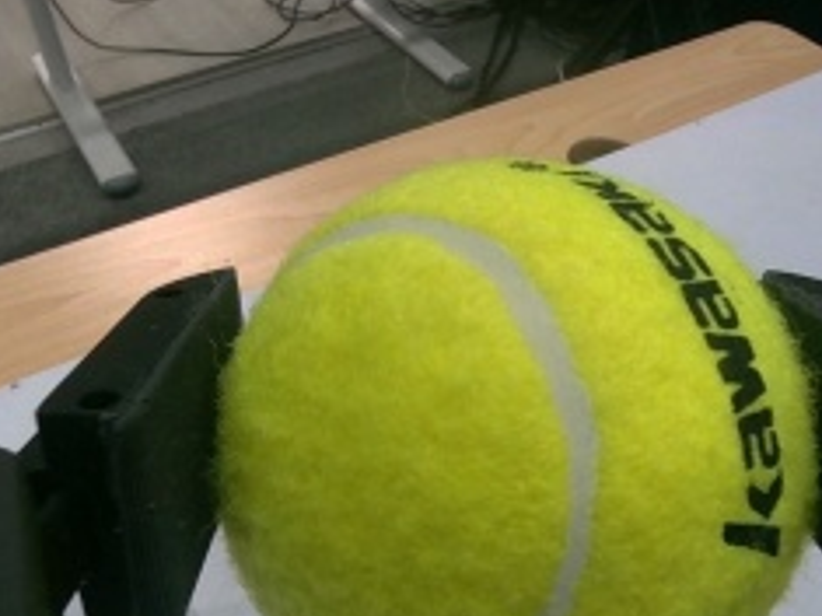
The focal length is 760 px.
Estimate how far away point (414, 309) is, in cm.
7.7
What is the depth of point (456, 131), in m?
0.480
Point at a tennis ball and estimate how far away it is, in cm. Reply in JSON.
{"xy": [515, 428], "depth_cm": 7.3}
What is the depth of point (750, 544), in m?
0.077
